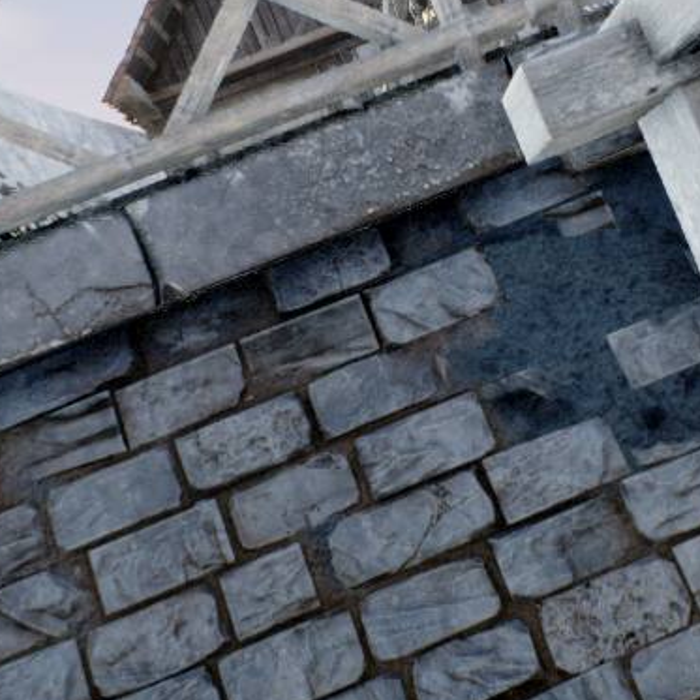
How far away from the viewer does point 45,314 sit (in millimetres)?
2201

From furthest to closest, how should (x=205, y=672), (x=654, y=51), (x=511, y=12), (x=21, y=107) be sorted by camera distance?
(x=21, y=107), (x=205, y=672), (x=511, y=12), (x=654, y=51)

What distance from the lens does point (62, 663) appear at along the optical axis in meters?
2.32

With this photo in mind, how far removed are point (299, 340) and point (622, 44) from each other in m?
1.46

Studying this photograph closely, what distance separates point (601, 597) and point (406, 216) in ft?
4.98

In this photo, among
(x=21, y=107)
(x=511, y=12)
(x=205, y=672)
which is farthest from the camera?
(x=21, y=107)

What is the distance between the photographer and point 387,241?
2.27 m

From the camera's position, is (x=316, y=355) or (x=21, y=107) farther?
(x=21, y=107)

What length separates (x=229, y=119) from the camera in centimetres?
215

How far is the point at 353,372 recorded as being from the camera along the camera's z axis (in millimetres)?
2249

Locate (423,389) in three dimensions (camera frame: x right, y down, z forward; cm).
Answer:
(28, 13, 220)

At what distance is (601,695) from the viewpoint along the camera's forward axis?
80.0 inches

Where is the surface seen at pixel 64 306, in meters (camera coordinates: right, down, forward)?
(-0.96, -0.17, 2.19)

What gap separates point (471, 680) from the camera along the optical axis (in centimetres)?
210

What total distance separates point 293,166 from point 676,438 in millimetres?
1662

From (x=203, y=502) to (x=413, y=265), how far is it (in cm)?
114

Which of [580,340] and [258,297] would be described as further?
[258,297]

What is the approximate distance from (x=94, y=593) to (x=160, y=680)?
1.22 feet

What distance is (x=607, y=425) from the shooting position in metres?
2.09

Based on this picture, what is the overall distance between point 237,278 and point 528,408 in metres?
1.16

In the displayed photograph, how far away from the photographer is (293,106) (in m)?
2.13

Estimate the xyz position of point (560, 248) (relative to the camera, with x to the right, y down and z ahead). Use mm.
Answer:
(802, -390, 2167)

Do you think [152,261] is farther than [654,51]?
Yes
